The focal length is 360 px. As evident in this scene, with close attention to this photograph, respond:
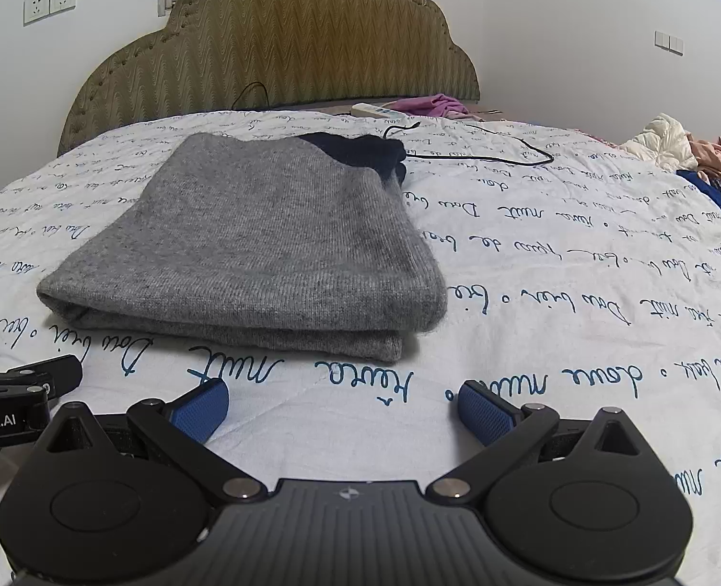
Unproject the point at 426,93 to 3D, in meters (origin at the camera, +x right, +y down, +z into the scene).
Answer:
(0.338, -0.997, 1.579)

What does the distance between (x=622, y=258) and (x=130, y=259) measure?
0.355 metres

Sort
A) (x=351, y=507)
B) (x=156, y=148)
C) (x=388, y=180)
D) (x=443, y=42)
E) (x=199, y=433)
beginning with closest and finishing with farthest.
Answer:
(x=351, y=507), (x=199, y=433), (x=388, y=180), (x=156, y=148), (x=443, y=42)

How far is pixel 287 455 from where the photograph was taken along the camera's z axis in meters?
0.119

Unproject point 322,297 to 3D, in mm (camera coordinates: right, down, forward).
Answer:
(-15, 2, 143)

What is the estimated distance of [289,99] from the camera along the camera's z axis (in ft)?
3.718

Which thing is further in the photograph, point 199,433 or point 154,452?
point 199,433

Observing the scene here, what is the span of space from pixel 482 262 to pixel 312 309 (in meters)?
0.134

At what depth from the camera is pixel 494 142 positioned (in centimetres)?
56.4

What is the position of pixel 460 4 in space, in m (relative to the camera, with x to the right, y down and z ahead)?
(0.568, -1.597, 1.449)

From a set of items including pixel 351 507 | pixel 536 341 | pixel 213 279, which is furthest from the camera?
pixel 536 341

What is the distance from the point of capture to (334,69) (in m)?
1.188

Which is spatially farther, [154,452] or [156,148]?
[156,148]

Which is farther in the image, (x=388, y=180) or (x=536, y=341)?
(x=388, y=180)

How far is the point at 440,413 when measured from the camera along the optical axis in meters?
0.136

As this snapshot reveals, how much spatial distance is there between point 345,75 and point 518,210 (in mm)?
1237

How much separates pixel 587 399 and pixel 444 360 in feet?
0.237

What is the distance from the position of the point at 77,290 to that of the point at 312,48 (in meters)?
1.298

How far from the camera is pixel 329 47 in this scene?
1120 mm

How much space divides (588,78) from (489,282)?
1988mm

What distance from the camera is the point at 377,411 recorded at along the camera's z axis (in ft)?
0.449

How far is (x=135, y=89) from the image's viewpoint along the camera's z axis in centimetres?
76.3

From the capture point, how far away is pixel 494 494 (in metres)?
0.053
